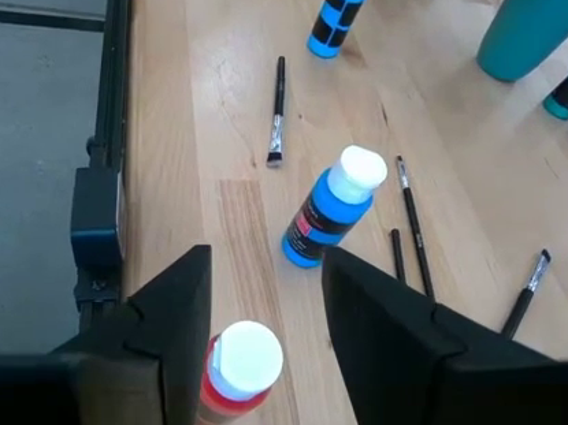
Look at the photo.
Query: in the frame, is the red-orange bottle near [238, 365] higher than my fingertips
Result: no
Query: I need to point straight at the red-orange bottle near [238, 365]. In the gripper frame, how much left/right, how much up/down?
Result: 0.8 centimetres left; 6.5 centimetres down
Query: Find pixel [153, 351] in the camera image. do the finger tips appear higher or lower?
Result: higher
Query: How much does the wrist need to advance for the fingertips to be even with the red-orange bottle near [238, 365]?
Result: 3.8 centimetres
